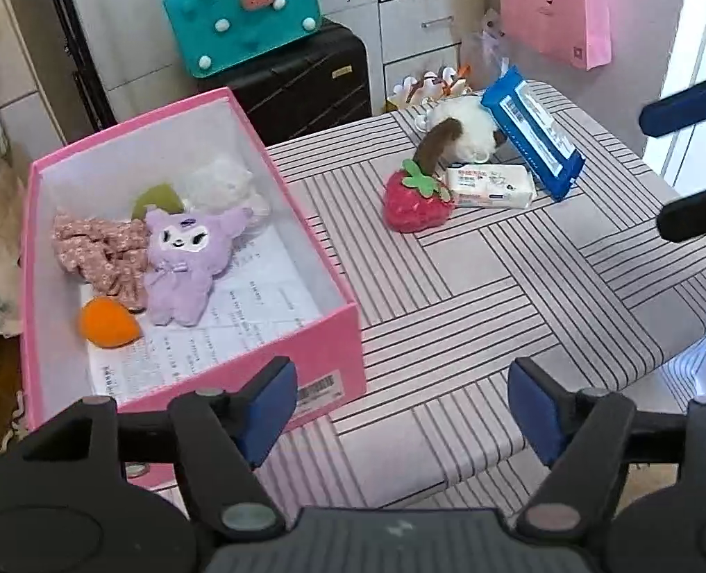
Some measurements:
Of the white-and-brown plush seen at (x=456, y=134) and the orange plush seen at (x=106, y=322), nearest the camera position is the orange plush.
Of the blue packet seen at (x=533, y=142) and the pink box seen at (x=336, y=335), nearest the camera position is the pink box.
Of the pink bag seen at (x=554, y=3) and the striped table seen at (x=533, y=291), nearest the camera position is the striped table.
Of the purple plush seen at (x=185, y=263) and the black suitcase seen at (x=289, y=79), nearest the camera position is the purple plush.
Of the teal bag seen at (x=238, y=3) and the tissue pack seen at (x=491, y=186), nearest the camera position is the tissue pack.
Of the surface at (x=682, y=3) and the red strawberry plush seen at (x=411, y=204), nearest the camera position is the red strawberry plush seen at (x=411, y=204).
